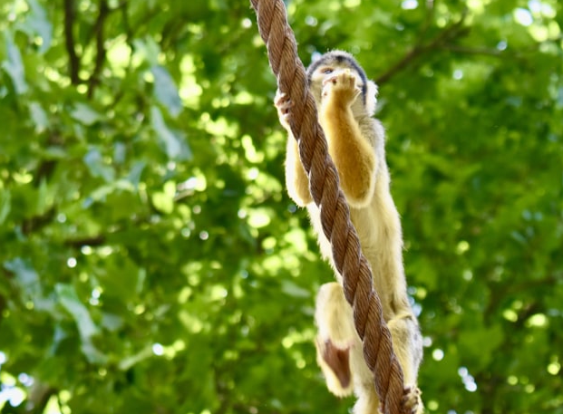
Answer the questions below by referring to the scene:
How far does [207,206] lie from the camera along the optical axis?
6587mm

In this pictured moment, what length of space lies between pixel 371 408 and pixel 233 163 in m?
3.23

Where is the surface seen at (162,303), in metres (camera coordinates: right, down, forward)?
(-0.81, 0.66, 7.12)

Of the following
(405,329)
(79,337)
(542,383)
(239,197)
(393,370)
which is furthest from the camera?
(542,383)

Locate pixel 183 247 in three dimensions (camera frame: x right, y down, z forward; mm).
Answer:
(-635, 265, 6769)

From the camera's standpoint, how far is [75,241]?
6733 millimetres

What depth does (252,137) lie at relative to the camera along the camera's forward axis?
6.90 m

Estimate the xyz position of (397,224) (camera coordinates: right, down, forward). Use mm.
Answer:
(499, 75, 4543)

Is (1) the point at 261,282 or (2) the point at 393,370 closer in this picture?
(2) the point at 393,370

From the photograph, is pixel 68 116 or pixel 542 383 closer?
pixel 68 116

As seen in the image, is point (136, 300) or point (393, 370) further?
point (136, 300)

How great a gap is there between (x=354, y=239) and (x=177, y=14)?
3.92m

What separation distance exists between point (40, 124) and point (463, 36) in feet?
12.1

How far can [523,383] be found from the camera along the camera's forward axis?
25.9 feet

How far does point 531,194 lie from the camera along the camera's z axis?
23.8 ft

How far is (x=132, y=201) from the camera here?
19.2 feet

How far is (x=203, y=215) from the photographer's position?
21.6 feet

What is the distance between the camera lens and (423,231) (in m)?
7.09

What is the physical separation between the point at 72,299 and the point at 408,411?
92.8 inches

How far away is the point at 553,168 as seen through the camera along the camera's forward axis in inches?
298

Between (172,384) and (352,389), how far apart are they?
2507 mm

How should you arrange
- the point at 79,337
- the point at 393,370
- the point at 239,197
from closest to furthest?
the point at 393,370 → the point at 79,337 → the point at 239,197

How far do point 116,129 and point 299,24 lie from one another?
5.39 ft
